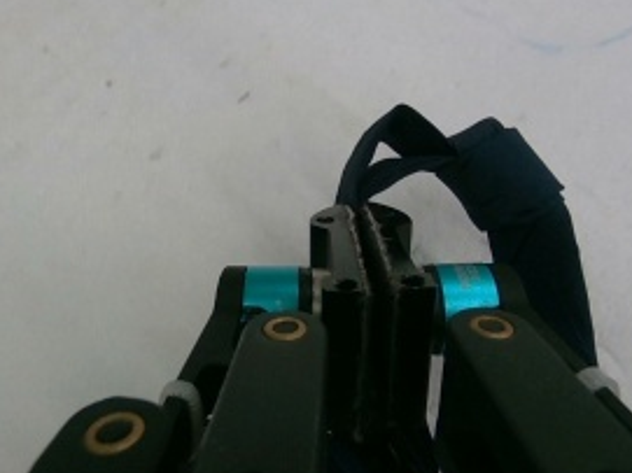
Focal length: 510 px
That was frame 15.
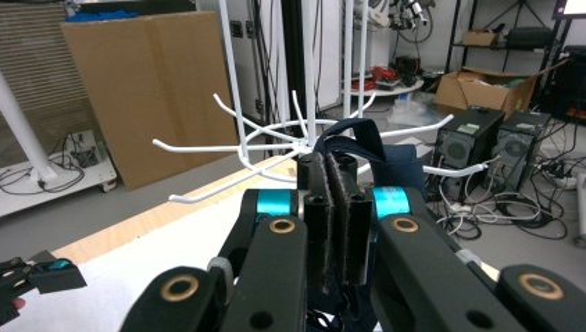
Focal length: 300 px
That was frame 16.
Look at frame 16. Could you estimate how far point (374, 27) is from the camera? 259.9 centimetres.
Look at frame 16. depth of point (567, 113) 212.5 centimetres.
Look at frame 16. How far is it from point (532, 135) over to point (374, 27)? 169.7 centimetres.
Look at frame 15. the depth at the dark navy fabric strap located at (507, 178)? 9.7 centimetres.
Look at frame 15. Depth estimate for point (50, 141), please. 15.2 centimetres.
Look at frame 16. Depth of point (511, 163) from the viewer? 141.8 centimetres.
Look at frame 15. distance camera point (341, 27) 16.5 centimetres.
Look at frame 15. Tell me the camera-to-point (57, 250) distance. 14.0 centimetres.
